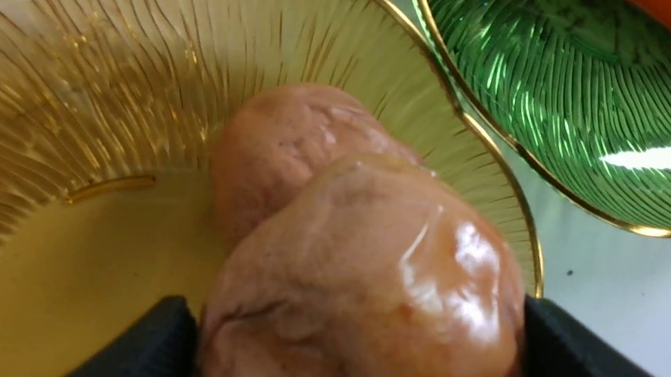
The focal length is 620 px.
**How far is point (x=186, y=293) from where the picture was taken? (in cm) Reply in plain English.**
Looking through the camera, point (x=186, y=293) is about 21.0 cm away.

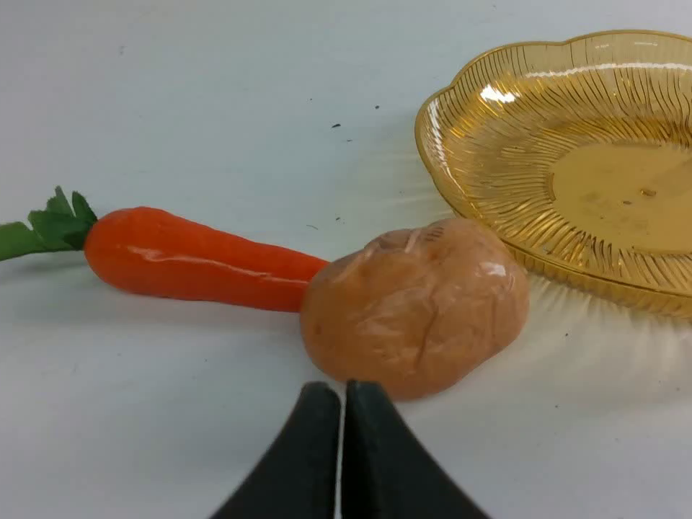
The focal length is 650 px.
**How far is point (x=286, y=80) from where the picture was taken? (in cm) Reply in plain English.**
Looking through the camera, point (x=286, y=80) is about 47.8 cm away.

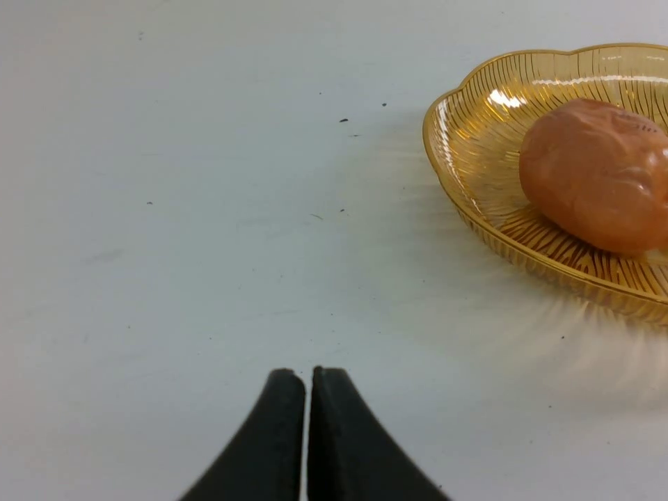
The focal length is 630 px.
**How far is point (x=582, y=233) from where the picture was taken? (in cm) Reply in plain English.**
Looking through the camera, point (x=582, y=233) is about 30.9 cm away.

